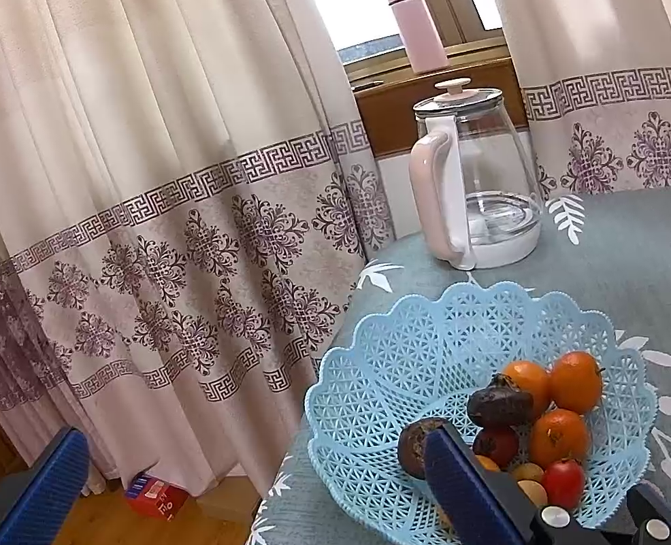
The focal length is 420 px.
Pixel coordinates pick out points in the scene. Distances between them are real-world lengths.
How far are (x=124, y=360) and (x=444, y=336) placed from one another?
3.140 feet

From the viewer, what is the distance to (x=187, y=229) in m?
0.754

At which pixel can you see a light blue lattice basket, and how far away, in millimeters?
(401, 371), 303 millimeters

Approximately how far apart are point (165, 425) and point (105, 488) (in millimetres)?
527

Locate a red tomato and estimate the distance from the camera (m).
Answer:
(563, 482), 0.173 m

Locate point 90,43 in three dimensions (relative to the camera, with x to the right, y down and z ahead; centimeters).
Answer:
(-42.5, -44.4, 59.8)

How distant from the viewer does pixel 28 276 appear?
881mm

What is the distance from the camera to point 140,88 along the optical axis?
65.5 cm

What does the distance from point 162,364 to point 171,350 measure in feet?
0.135

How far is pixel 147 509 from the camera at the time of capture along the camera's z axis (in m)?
1.069

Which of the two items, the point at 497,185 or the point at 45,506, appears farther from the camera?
the point at 497,185

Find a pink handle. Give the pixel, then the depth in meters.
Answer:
(430,190), 0.400 meters

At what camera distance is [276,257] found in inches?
29.02

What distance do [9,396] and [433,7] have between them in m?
1.574

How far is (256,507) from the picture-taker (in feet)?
3.277

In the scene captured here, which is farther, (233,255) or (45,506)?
(233,255)

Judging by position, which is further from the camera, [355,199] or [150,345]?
[150,345]

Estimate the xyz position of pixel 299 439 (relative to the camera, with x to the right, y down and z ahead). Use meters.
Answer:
(-0.024, 0.124, 0.296)

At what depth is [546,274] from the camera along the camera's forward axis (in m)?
0.411

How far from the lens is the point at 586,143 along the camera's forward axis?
0.566 meters
